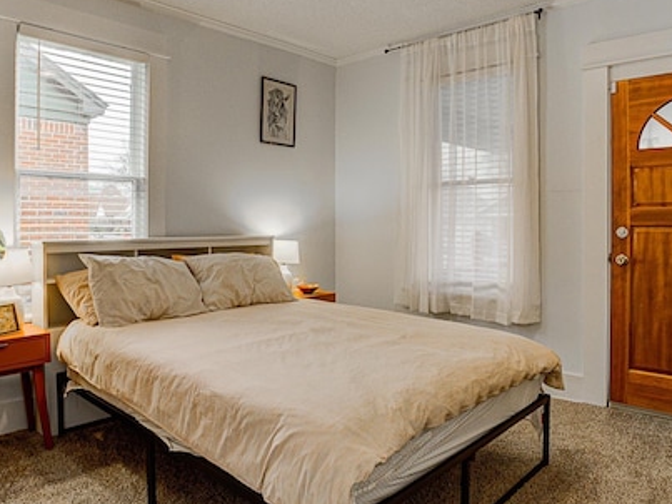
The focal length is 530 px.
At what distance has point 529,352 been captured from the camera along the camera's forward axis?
2436mm

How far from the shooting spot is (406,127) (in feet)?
14.1

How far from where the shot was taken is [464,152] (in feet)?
13.2

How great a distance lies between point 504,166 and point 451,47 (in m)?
1.03

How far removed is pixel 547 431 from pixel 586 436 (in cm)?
60

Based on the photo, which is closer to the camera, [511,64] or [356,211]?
[511,64]

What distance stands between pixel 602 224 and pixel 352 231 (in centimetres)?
213

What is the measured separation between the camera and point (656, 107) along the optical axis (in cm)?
319

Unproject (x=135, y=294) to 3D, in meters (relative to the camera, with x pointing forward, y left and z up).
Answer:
(2.87, 1.08, -0.22)

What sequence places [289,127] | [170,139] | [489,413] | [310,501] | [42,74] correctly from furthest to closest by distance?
1. [289,127]
2. [170,139]
3. [42,74]
4. [489,413]
5. [310,501]

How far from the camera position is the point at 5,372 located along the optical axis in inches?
104

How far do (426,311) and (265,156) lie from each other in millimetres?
1801

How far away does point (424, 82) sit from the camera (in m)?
4.17

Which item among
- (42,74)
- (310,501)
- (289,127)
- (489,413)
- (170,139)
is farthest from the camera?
(289,127)

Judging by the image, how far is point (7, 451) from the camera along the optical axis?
2763mm

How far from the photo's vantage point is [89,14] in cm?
321

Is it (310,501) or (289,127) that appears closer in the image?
(310,501)

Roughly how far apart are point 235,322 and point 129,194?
4.48 feet

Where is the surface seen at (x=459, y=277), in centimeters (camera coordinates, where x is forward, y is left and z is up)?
(408, -94, -19)

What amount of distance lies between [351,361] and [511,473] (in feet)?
3.43

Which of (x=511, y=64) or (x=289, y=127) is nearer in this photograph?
(x=511, y=64)

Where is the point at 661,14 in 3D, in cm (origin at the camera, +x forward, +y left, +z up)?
(312, -196, 143)

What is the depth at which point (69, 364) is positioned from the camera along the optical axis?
2832 mm
